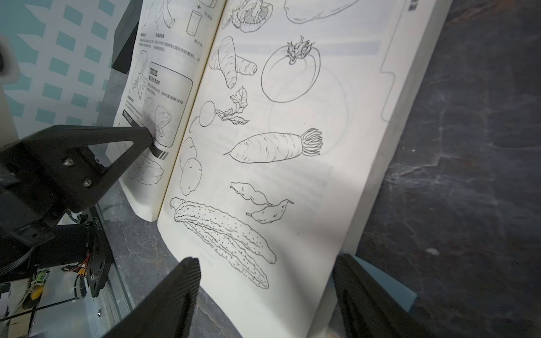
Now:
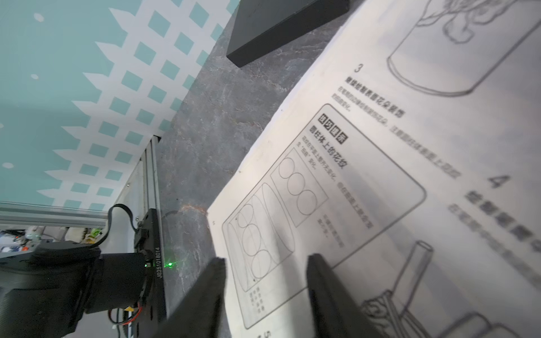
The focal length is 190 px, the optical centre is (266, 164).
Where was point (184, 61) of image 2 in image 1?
[98, 68]
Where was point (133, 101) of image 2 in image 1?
[57, 110]
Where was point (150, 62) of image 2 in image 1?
[66, 73]
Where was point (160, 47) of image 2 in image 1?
[72, 60]
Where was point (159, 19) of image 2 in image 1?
[65, 37]
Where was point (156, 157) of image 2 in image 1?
hidden
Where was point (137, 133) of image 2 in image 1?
hidden
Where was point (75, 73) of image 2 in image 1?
out of view
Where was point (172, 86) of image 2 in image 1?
[92, 91]
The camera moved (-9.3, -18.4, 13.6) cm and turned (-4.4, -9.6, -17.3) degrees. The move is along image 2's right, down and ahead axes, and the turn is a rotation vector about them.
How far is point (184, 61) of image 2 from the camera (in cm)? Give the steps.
Same point in image 1: (98, 68)
Lens distortion: small, but non-square pixels can throw off triangulation
Depth by eye ≈ 41.0 cm
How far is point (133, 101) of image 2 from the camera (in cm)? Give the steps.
Same point in image 1: (57, 110)
Lens distortion: small
Corrected for the turn = (57, 110) rotated by (4.4, 9.6, 17.3) degrees = (134, 53)
Parallax in y = 53 - 101 = -48 px
Pixels from centre = 53 - 164 = -111 px
Depth = (focal length * move down - pixels from centre * move ahead) / parallax = (190 * (-18.4) - (-111) * 13.6) / (-48) = (-3496 - (-1509.6)) / (-48) = -1986.4 / (-48) = 41.4 cm
